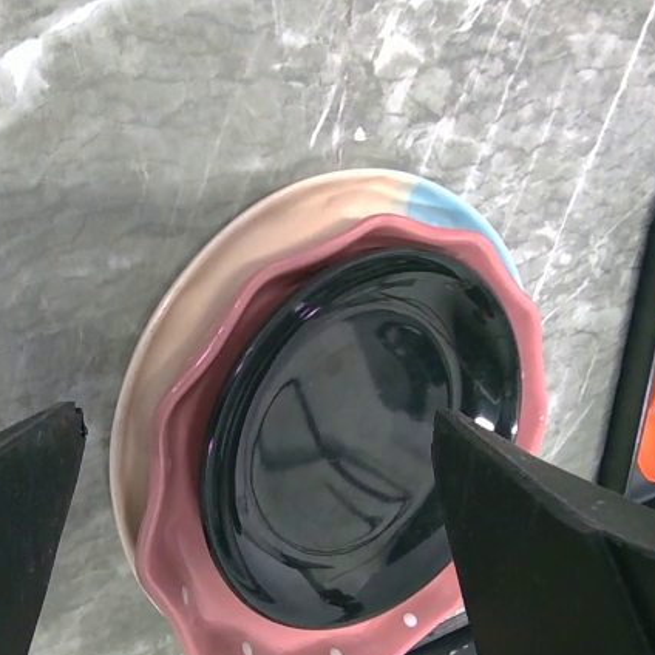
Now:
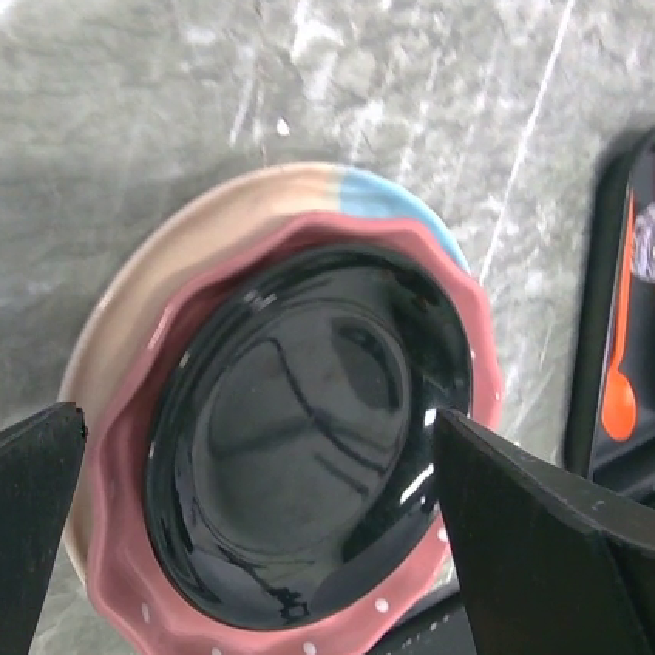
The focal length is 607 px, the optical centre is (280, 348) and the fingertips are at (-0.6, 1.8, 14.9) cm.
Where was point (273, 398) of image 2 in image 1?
[330, 394]
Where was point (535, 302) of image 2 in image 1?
[580, 333]
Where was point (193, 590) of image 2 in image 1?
[238, 578]
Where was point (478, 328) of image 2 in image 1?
[529, 345]
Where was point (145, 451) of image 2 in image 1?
[207, 434]
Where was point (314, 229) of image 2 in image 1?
[384, 231]
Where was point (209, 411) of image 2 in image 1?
[269, 401]
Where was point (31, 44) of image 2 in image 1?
[141, 30]
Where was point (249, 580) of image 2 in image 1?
[289, 575]
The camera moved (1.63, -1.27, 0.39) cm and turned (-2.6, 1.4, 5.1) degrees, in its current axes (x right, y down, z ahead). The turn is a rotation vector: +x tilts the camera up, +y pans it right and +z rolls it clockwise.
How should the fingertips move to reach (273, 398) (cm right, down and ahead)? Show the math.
Match in image 1: (330, 394)
Lens distortion: small
Corrected for the turn = (330, 394) rotated by (2.6, -1.4, -5.1) degrees = (318, 362)
Shift in x = 318 − 273 = 45 px
Pixels from centre = 318 − 280 = 38 px
Depth = (focal length × move right − pixels from centre × move ahead) ÷ shift = (607 × 1.63 − 38 × 0.39) ÷ 45 = (989.41 − 14.82) ÷ 45 = 974.59 ÷ 45 = 21.7 cm
Right of the camera = (x − centre x) × depth ÷ focal length = (273 − 280) × 21.7 ÷ 607 = -0.3 cm
Down from the camera = (y − centre y) × depth ÷ focal length = (398 − 348) × 21.7 ÷ 607 = 1.8 cm
From the fingertips = (right, down, depth) − fingertips = (-0.3, 1.8, 21.7) − (-0.6, 1.8, 14.9) = (0.3, 0.0, 6.8) cm
Between the fingers? no
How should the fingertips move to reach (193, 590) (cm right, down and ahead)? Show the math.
Match in image 1: (238, 578)
Lens distortion: small
Corrected for the turn = (238, 578) rotated by (2.6, -1.4, -5.1) degrees = (243, 551)
Shift in x = 243 − 193 = 50 px
Pixels from centre = 243 − 280 = -37 px
Depth = (focal length × move right − pixels from centre × move ahead) ÷ shift = (607 × 1.63 − (-37) × 0.39) ÷ 50 = (989.41 − (-14.43)) ÷ 50 = 1003.84 ÷ 50 = 20.1 cm
Right of the camera = (x − centre x) × depth ÷ focal length = (193 − 280) × 20.1 ÷ 607 = -2.9 cm
Down from the camera = (y − centre y) × depth ÷ focal length = (590 − 348) × 20.1 ÷ 607 = 8.0 cm
From the fingertips = (right, down, depth) − fingertips = (-2.9, 8.0, 20.1) − (-0.6, 1.8, 14.9) = (-2.3, 6.2, 5.2) cm
Between the fingers? no
